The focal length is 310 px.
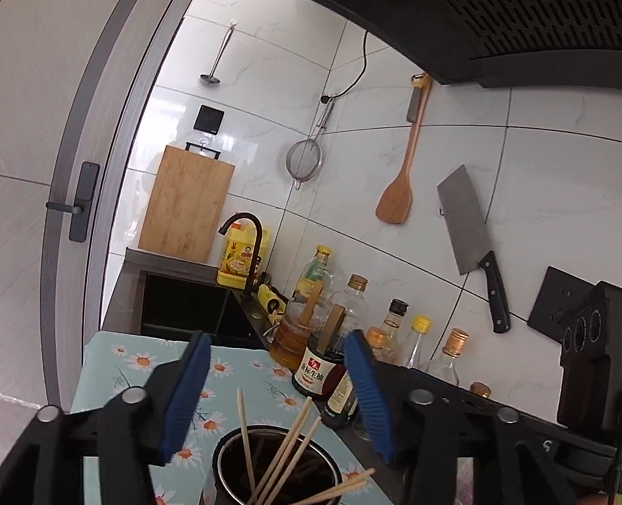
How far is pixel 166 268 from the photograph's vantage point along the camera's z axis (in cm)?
96.8

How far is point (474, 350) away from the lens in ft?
1.390

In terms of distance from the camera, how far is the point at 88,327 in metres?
0.933

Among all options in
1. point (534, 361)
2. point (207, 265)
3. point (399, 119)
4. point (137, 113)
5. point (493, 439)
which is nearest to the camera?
point (493, 439)

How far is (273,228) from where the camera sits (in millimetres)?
1158

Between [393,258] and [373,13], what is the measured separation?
481 millimetres

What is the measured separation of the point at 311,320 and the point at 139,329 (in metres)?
0.380

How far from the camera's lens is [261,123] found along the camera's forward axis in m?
1.020

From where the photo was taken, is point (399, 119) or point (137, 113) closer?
point (399, 119)

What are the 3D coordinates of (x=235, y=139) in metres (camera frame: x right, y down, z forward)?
(-0.257, -0.394, 0.997)

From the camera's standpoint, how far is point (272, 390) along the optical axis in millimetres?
556

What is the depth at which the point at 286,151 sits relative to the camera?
1.090 meters

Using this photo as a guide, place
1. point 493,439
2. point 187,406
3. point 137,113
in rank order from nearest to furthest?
point 493,439 < point 187,406 < point 137,113

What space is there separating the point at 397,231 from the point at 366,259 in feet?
0.343

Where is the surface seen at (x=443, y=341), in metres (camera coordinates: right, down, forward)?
(0.231, 0.150, 0.481)

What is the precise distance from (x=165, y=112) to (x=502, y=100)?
3.143ft

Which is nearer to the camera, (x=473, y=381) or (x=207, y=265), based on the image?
(x=473, y=381)

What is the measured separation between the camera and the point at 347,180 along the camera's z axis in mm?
838

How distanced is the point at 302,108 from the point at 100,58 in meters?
0.776

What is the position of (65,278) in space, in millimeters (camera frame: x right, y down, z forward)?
(-883, 88, 853)

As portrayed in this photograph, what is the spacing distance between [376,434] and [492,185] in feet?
1.653

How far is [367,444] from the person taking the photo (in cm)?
47.0

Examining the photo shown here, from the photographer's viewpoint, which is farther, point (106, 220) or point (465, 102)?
point (106, 220)
